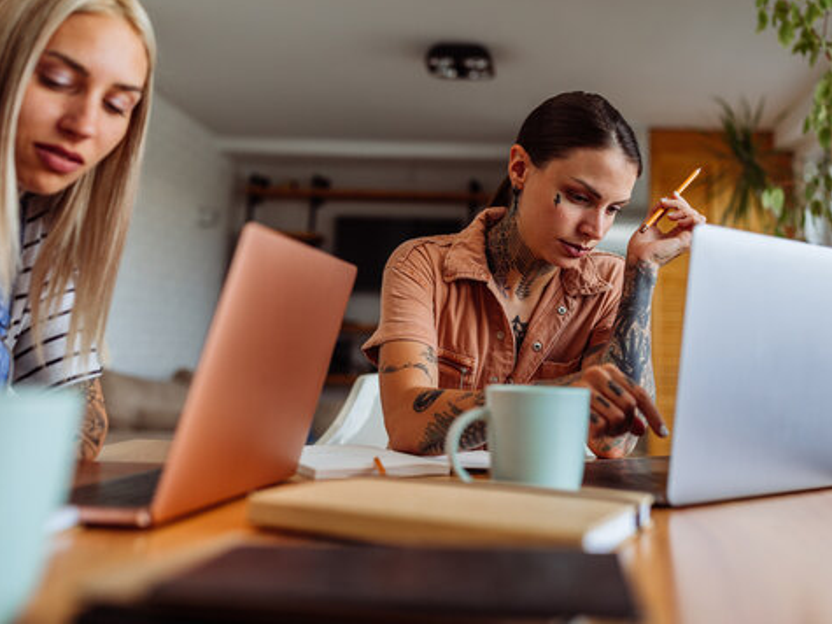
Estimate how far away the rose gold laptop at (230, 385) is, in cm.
54.1
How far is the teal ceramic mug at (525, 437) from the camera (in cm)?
61.8
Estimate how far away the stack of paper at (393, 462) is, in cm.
81.2
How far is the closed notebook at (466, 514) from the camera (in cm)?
46.3
